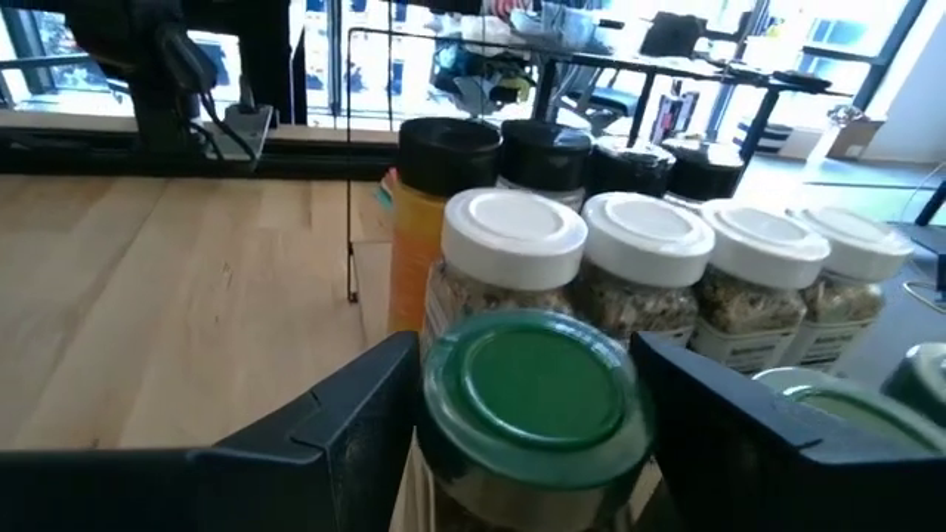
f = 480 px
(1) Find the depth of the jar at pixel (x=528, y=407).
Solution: Looks like 8.5 centimeters.
